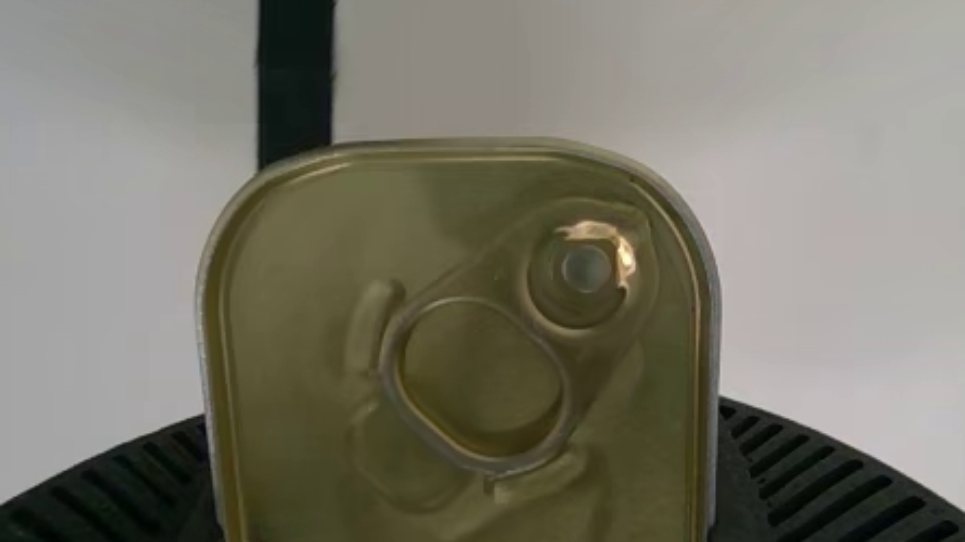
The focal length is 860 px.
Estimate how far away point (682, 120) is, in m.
0.214
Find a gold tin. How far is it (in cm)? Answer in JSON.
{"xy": [458, 334], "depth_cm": 8.8}
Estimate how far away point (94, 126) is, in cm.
20.9
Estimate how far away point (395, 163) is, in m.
0.085
